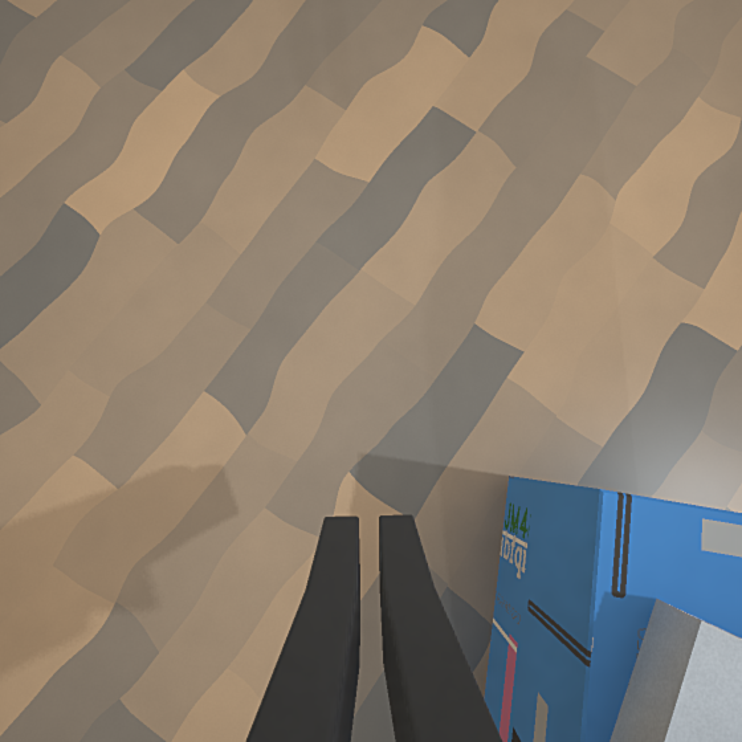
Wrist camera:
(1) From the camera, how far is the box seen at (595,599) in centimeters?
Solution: 13.1
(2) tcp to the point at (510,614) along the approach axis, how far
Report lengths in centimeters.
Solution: 4.4
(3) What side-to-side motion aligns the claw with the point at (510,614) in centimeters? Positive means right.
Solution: 5.9
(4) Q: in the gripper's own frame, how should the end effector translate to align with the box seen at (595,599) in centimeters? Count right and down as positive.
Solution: (6.4, 1.3)
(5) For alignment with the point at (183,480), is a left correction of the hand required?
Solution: Yes.
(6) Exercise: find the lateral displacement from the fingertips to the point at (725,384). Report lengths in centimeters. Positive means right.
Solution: 18.0
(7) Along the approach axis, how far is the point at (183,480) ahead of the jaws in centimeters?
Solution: 8.9
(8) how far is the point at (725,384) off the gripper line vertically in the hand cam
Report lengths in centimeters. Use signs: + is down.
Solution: -1.3
